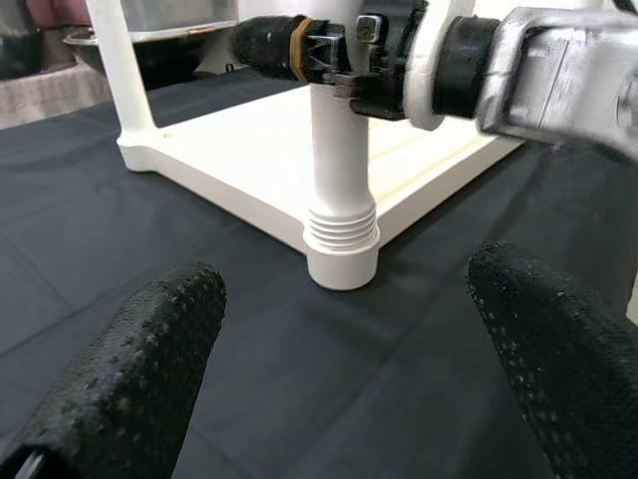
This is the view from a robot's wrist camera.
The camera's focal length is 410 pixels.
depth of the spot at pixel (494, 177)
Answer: I'd estimate 41.8 cm.
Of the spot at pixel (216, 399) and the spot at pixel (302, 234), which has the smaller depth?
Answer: Going with the spot at pixel (216, 399).
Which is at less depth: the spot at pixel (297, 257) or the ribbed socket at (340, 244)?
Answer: That's the ribbed socket at (340, 244).
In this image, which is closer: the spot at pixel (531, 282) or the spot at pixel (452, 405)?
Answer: The spot at pixel (531, 282) is the nearer one.
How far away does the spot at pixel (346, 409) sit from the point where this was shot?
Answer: Somewhere near 20.1 cm.
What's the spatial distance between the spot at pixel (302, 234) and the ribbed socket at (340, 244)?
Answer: I get 5.1 cm.
